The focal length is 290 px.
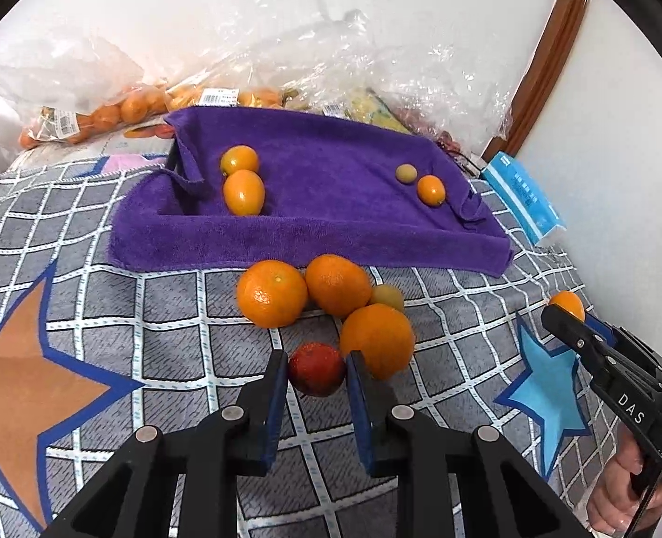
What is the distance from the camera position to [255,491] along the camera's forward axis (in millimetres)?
99

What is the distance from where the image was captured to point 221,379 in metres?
0.135

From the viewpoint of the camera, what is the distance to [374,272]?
0.220m

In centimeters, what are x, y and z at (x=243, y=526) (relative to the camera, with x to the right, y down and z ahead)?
(-3.8, 11.5, 8.5)

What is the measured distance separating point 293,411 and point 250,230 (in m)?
0.108

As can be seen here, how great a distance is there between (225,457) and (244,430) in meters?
0.013

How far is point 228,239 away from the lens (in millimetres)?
168

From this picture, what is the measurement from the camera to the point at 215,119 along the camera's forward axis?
0.271 m

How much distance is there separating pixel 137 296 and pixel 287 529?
0.516 feet

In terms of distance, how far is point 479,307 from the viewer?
9.09 inches

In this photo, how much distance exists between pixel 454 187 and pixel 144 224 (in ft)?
1.073

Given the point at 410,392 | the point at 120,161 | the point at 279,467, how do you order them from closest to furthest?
the point at 279,467 < the point at 410,392 < the point at 120,161

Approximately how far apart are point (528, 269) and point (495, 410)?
21.4cm

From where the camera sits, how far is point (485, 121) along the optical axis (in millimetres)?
443

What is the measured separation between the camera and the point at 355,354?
0.369 feet

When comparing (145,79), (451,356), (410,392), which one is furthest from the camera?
(145,79)

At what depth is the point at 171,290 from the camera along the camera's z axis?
0.523 ft

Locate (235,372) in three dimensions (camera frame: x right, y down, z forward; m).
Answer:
(-0.051, 0.055, 0.141)

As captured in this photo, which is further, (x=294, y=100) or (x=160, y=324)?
(x=294, y=100)

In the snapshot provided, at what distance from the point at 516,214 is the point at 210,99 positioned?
46.8 centimetres

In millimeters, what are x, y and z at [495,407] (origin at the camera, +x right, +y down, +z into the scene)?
(121, 97, 165)

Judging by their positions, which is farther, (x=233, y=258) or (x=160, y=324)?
(x=233, y=258)

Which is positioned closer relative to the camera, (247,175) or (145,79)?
(247,175)
